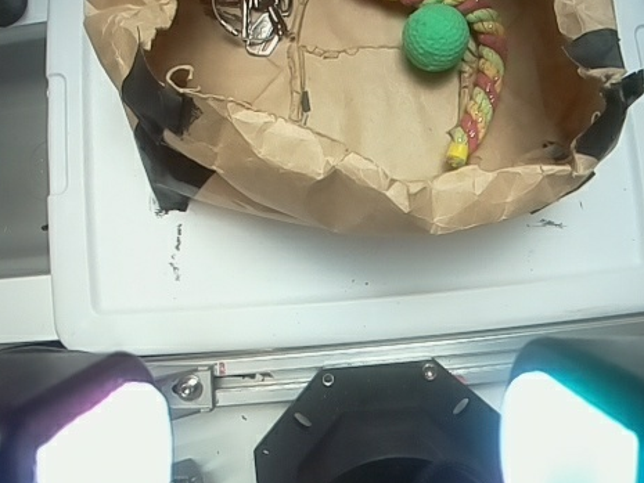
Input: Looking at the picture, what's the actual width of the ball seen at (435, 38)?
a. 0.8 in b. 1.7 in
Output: b
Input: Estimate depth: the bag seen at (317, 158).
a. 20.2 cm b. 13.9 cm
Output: a
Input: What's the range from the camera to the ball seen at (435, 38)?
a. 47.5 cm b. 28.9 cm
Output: b
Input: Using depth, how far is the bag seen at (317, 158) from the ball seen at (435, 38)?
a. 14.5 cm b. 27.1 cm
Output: a
